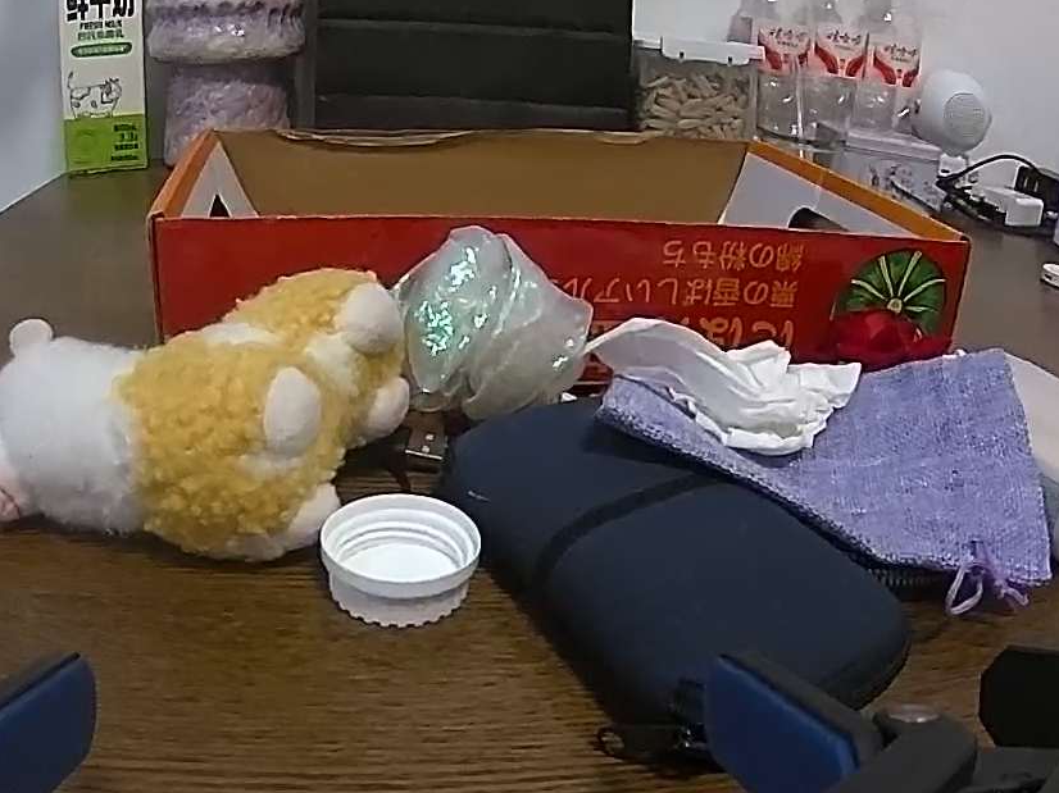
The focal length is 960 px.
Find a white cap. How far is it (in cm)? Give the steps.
Pixel: (398, 556)
Edges: (323, 560), (477, 560)
Size in pixels = 477 − 323 = 154 px
Physical size ≈ 3.9 cm
Distance = focal length × physical size / size in pixels = 960 × 3.9 / 154 = 24.3 cm
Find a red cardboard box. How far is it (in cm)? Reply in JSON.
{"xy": [746, 244], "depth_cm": 33.6}
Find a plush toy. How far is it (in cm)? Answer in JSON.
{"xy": [213, 440], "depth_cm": 23.3}
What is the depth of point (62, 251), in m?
0.554
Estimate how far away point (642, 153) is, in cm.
54.6
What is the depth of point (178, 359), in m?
0.244
